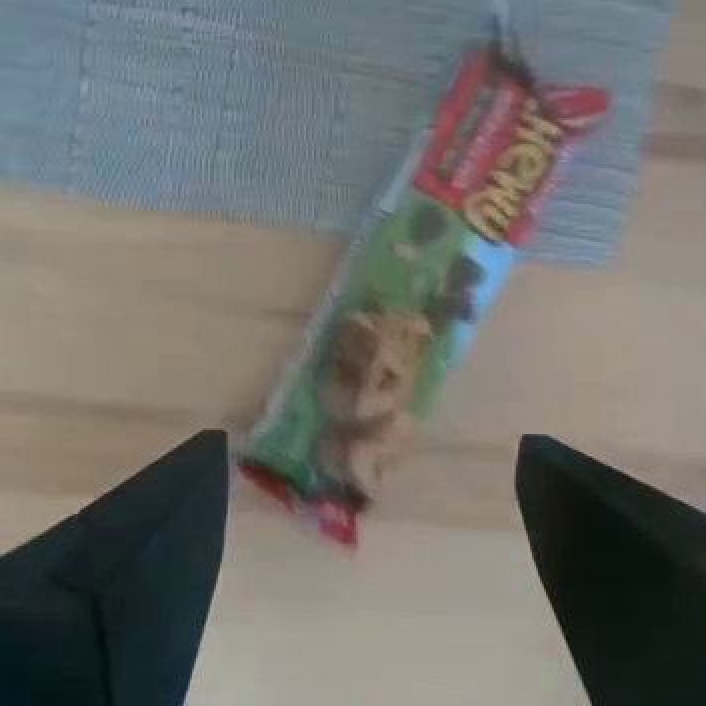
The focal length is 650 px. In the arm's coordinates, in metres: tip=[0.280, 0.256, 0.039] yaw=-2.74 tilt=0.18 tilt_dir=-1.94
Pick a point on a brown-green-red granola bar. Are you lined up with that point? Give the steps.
Brown-green-red granola bar: pixel (401, 357)
Going straight down, the gripper lands at: (344, 389)
Error right in the image ≈ 0.013 m
Error up in the image ≈ 0.007 m
Image right, in the arm's axes = (cos(yaw), sin(yaw)) = (cos(-2.74), sin(-2.74)) = (-0.920, -0.391)
Image up, in the arm's axes = (-sin(yaw), cos(yaw)) = (0.391, -0.920)
Move = error right × image right + error up × image up = 0.013 × (-0.920, -0.391) + 0.007 × (0.391, -0.920) = (-0.009, -0.012) m
Target = tip + move = (0.280, 0.256) + (-0.009, -0.012) = (0.271, 0.244) m
Length of the move = √((-0.009)² + (-0.012)²) = 0.015 m
Lined up (within 0.02 m)? 0.015 < 0.02, so yes
